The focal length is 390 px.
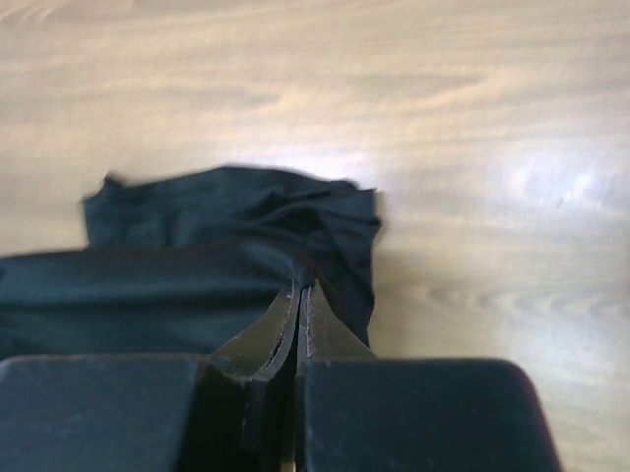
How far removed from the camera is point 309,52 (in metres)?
0.27

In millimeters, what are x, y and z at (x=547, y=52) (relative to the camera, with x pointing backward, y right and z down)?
(-223, 134, -108)

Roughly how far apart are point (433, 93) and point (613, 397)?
20.8cm

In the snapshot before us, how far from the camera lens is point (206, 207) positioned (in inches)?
11.44

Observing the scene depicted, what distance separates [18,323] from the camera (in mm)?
230

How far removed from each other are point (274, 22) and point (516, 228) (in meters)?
0.21

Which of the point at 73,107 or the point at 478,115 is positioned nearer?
the point at 478,115

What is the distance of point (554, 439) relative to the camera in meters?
0.23

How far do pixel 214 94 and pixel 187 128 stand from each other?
0.108 feet

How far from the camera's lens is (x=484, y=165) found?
0.24 meters

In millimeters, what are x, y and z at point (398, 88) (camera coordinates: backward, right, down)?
(-249, 52, -97)

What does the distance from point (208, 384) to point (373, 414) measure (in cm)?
1.5

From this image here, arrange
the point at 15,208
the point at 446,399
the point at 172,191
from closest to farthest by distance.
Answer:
the point at 446,399
the point at 172,191
the point at 15,208

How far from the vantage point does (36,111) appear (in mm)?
342

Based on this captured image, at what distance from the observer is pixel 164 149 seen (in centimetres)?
30.3

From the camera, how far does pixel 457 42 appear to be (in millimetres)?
237

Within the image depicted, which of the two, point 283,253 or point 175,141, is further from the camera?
point 175,141
